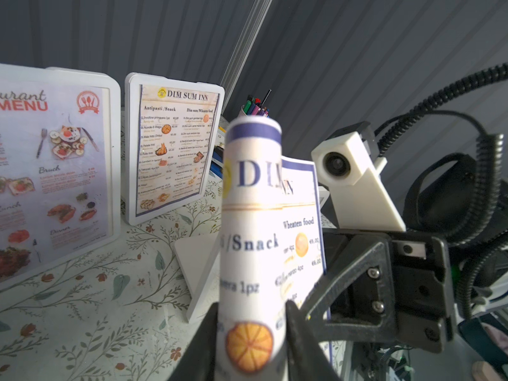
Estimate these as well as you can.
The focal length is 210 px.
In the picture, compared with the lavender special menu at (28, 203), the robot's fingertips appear lower.
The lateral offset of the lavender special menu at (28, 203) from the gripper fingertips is 220 mm left.
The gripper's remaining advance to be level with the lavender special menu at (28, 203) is 119 mm.
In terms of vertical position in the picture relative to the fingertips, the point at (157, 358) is further down.
